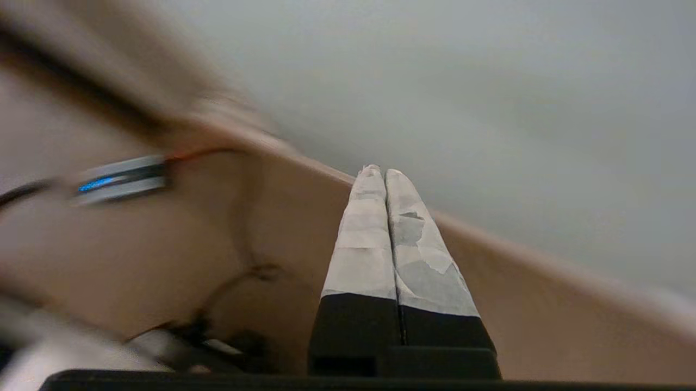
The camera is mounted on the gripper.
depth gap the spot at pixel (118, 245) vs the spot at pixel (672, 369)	23.4 centimeters
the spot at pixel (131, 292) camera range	95.9 centimeters
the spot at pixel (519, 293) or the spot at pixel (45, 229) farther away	the spot at pixel (45, 229)
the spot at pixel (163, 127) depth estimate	104.8 centimeters
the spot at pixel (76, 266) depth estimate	100.3 centimeters
